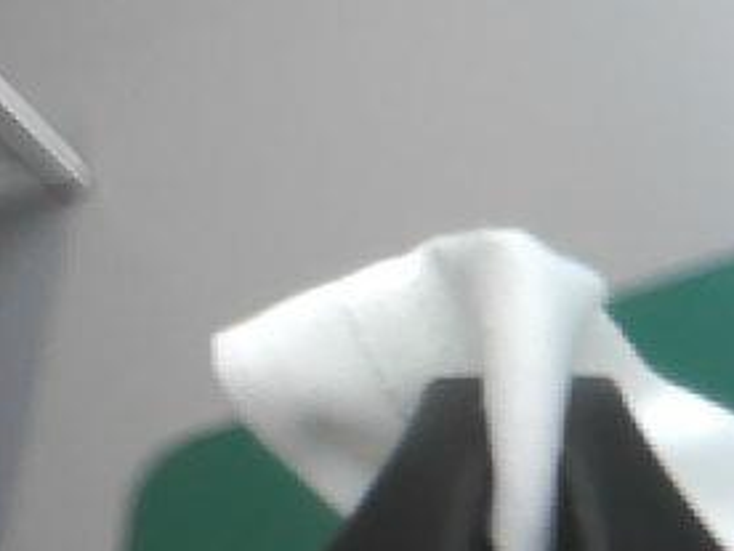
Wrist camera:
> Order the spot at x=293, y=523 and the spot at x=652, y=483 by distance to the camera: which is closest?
spot at x=652, y=483
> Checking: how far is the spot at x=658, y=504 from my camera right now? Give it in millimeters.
92
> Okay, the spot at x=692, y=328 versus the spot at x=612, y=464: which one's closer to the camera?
spot at x=612, y=464
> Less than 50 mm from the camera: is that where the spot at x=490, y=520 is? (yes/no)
no
